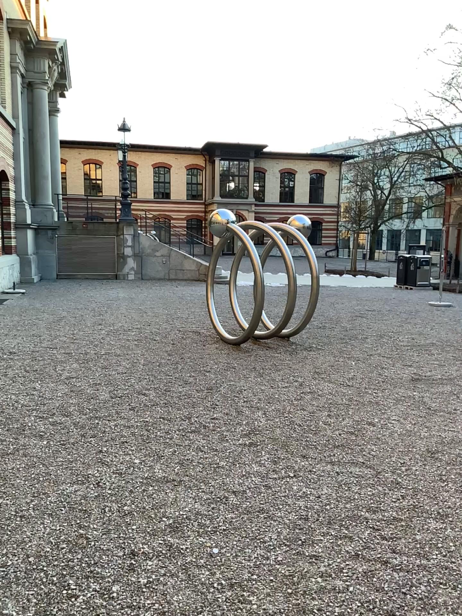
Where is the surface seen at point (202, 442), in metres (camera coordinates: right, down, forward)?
(-0.23, 1.14, 4.12)

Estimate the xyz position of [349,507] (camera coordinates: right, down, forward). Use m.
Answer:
(0.74, 1.29, 3.18)

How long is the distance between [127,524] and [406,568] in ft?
4.99

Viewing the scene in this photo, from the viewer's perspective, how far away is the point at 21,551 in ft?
8.73

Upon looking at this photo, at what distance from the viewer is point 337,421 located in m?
4.64

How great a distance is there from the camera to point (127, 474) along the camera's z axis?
11.6 feet

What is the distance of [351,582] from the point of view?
2.47 meters

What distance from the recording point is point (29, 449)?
12.7ft

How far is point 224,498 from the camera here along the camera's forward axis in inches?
128

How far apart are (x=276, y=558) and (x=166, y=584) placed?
1.95 ft

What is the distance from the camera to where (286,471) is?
12.0 feet

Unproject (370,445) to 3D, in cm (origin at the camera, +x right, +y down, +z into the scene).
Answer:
(115, 117, 416)

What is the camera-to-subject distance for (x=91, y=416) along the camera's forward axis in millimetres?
4570

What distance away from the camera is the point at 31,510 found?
306cm

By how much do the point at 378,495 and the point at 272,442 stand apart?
104 centimetres
